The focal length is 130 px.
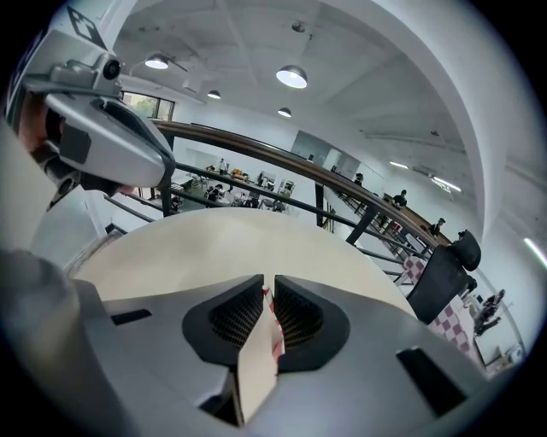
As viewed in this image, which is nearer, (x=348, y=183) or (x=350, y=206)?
(x=348, y=183)

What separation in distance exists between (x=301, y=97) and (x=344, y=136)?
2470 millimetres

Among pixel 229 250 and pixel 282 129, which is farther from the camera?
pixel 282 129

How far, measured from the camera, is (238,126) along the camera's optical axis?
5.16 metres

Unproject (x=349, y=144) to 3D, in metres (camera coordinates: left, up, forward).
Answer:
(-3.504, 3.214, 4.931)

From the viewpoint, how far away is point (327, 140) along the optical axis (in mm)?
5021

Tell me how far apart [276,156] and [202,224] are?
1.477 feet

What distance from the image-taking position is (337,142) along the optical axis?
4.98m

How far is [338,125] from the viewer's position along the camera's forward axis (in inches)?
176.96

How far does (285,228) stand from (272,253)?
144 mm

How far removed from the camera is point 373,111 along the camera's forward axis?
9.038 feet

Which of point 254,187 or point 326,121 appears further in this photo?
point 326,121

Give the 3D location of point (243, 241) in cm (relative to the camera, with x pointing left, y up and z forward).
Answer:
(8.0, -7.2, 35.3)

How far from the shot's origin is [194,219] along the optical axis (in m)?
0.34

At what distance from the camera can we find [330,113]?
425.5 cm

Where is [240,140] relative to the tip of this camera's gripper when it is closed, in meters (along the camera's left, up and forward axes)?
(0.141, 0.411, 0.452)

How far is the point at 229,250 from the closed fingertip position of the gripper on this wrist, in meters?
0.23

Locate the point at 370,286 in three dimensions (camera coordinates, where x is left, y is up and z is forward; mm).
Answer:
(-353, -254, 363)

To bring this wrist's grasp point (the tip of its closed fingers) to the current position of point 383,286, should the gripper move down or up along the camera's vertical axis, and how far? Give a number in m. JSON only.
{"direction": "down", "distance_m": 0.224}

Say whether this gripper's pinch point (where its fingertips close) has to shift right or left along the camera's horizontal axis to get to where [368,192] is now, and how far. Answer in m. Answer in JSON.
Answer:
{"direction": "right", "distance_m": 0.598}

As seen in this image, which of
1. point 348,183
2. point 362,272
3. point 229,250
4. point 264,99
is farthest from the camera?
point 264,99

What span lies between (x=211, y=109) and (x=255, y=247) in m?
7.09

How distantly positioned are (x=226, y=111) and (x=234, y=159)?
2275 mm

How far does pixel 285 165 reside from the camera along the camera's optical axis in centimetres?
61.0

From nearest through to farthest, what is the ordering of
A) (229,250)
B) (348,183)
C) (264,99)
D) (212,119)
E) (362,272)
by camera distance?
(229,250) < (362,272) < (348,183) < (264,99) < (212,119)

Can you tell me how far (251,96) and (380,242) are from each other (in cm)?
692.8

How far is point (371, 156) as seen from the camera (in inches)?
197.11
